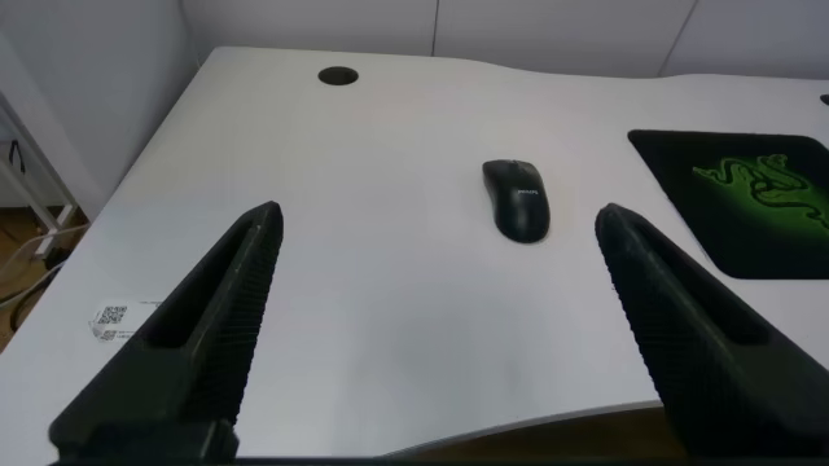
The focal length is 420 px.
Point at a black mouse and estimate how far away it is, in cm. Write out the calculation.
Location: (513, 181)
Edges: (493, 206), (545, 192)
Size in the image = sqrt((545 - 493)^2 + (206 - 192)^2) = 54 px
True size: about 5.2 cm
Depth = focal length * true size / size in the image = 420 * 5.2 / 54 = 40.4 cm
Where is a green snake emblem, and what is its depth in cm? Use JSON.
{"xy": [779, 189], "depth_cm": 49.8}
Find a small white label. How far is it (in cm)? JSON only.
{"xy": [119, 317], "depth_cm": 32.2}
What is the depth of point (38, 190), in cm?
121.5
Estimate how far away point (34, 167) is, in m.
1.15
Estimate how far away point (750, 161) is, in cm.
53.6
